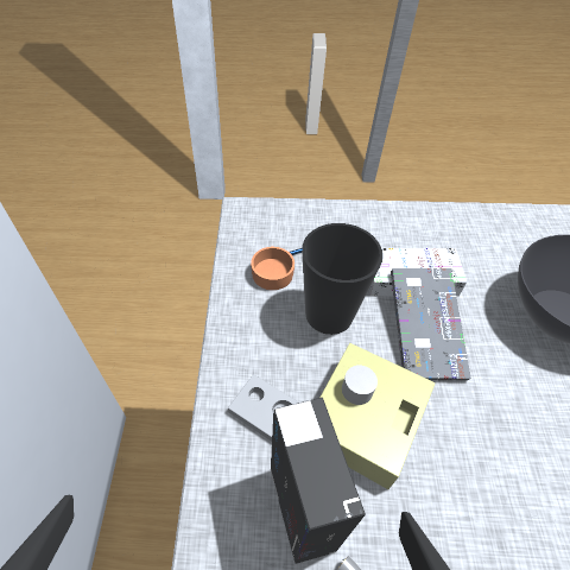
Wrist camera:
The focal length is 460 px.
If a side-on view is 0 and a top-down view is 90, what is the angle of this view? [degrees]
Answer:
Roughly 52 degrees
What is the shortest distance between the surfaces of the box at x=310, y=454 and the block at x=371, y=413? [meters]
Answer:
Roughly 0.014 metres
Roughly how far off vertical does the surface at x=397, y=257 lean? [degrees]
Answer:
Roughly 90 degrees
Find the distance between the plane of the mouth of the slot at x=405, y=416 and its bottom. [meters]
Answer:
Roughly 0.014 metres
